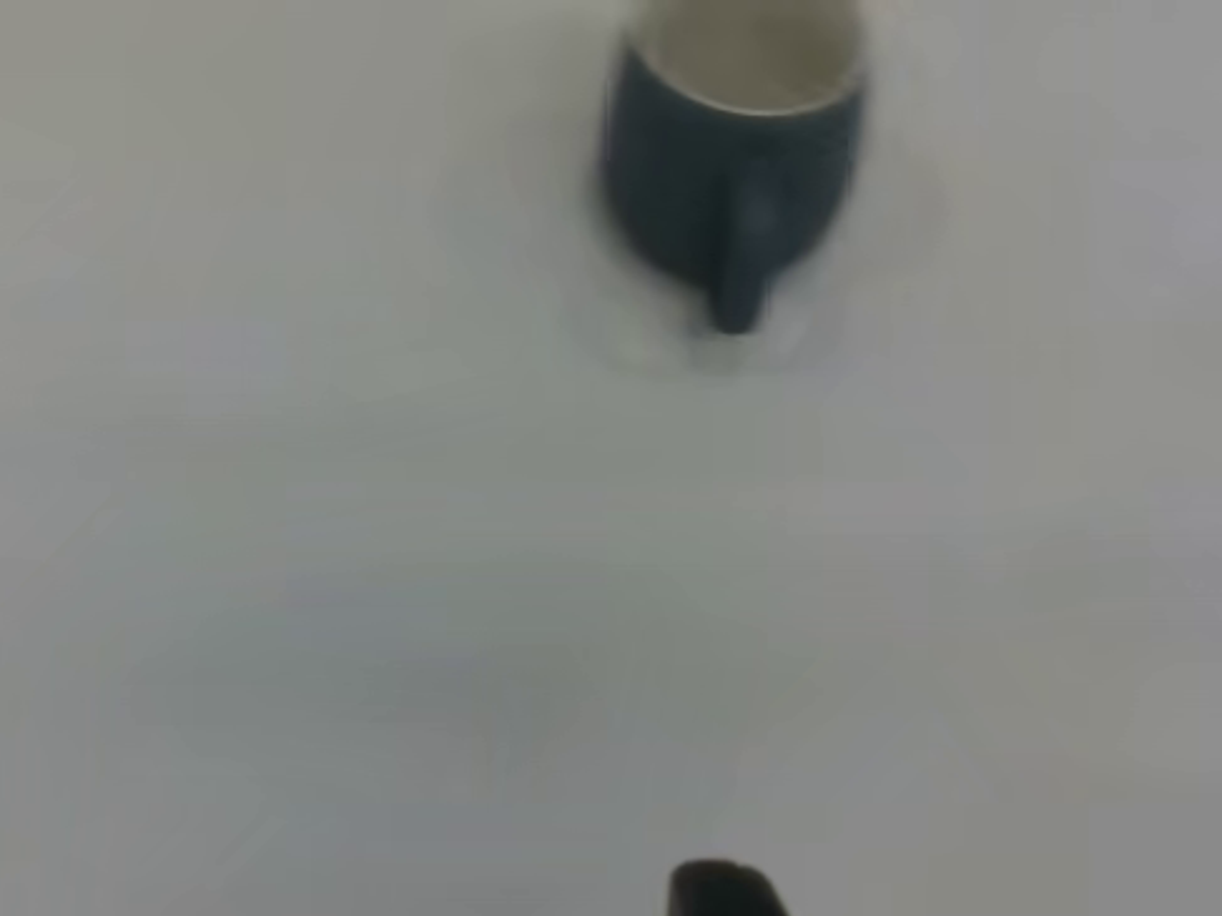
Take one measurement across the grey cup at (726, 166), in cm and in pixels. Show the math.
Actual span ≈ 9.1 cm
Edge pixels: (598, 166), (854, 166)
Apparent span = 854 - 598 = 256 px
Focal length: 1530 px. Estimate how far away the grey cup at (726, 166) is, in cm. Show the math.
Distance = focal length × actual span / apparent span = 1530 × 9.1 / 256 = 54.4 cm
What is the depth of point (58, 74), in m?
0.62
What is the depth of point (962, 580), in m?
0.53
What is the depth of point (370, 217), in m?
0.59
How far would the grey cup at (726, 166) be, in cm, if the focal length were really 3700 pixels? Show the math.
Distance = focal length × actual span / apparent span = 3700 × 9.1 / 256 = 131.5 cm
